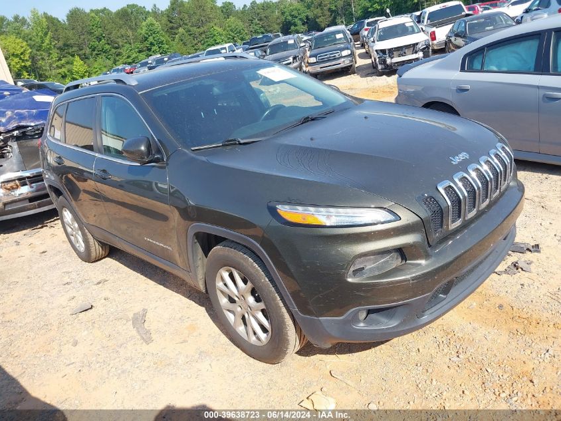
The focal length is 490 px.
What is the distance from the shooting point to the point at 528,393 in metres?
2.62

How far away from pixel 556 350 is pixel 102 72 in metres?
72.6

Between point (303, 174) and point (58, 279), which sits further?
point (58, 279)

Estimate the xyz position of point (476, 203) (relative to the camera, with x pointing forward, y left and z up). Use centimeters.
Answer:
(281, -111, 4)

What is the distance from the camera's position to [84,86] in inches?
187

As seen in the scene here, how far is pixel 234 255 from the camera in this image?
294 cm

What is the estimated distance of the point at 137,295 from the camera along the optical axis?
457cm

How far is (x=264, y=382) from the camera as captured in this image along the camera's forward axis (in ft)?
10.2

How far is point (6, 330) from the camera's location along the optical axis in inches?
173

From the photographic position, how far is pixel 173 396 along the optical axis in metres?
3.14

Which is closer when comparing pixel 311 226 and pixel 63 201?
pixel 311 226

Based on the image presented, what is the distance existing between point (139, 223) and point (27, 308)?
1.85 m

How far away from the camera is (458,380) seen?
2.80 m

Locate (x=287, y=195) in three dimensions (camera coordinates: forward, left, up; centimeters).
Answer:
(266, -4, 8)

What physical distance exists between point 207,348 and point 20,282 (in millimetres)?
2995

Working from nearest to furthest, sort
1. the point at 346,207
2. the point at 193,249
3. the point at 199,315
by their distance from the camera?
the point at 346,207 < the point at 193,249 < the point at 199,315

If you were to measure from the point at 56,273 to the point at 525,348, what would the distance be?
15.4ft

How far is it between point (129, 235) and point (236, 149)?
1404 mm

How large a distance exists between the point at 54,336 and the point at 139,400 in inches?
55.3

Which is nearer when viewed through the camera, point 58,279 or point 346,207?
point 346,207

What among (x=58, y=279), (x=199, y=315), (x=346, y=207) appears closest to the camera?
(x=346, y=207)

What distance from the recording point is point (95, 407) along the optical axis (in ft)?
10.5

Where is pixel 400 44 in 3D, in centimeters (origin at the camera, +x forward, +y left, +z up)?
(1505, -365, 505)
